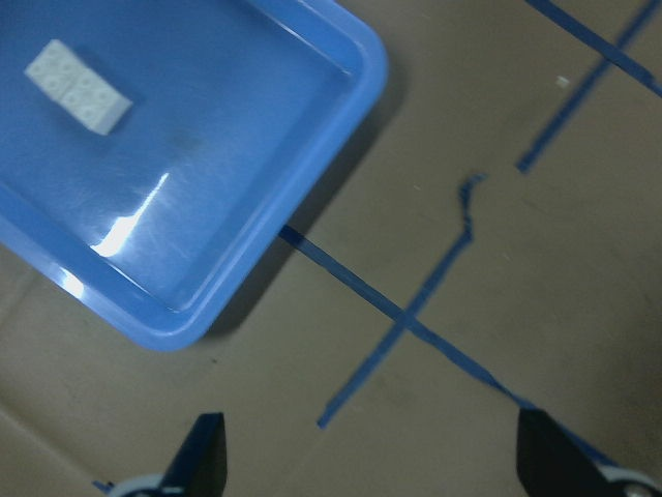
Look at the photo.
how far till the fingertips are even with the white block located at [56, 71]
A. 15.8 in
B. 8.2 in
B. 8.2 in
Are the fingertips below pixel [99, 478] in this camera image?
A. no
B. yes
A. no
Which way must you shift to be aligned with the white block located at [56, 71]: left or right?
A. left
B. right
A. left
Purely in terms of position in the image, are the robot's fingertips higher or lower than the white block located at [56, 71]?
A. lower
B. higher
A. lower
